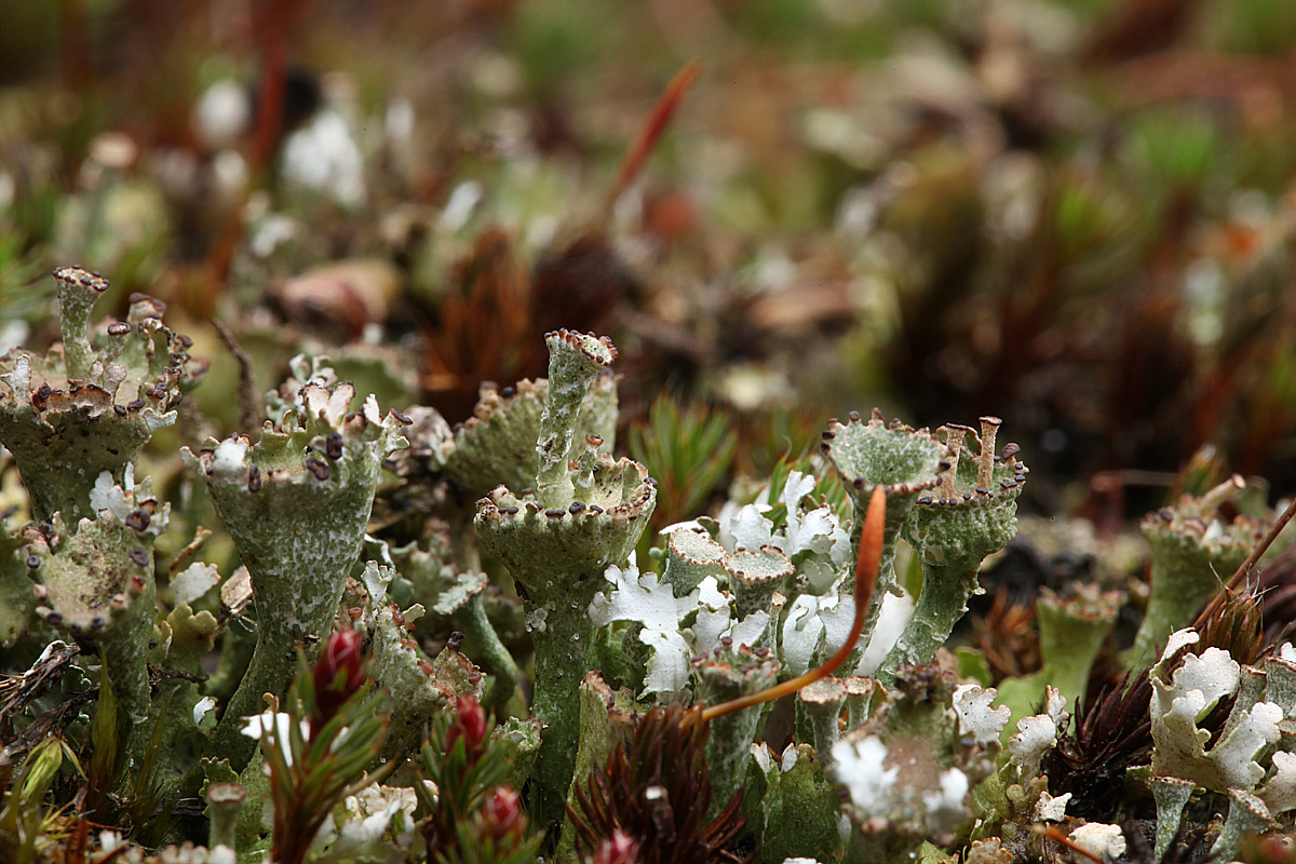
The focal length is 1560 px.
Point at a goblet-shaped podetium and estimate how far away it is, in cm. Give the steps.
Position in the image: (565, 544)
Edge pixels: (550, 817), (581, 335)
Span in pixels = sqrt((581 - 550)**2 + (817 - 335)**2) = 483 px
True span ~ 2.5 cm
Distance = focal length * true span / span in pixels = 1560 * 2.5 / 483 = 8.1 cm
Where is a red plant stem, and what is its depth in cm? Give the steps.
Position in the image: (855, 628)
Edge pixels: (707, 720), (883, 489)
Span in pixels = sqrt((883 - 707)**2 + (720 - 489)**2) = 290 px
True span ~ 1.4 cm
Distance = focal length * true span / span in pixels = 1560 * 1.4 / 290 = 7.5 cm
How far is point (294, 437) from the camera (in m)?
0.076
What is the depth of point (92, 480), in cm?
8.1
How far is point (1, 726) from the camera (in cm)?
7.9
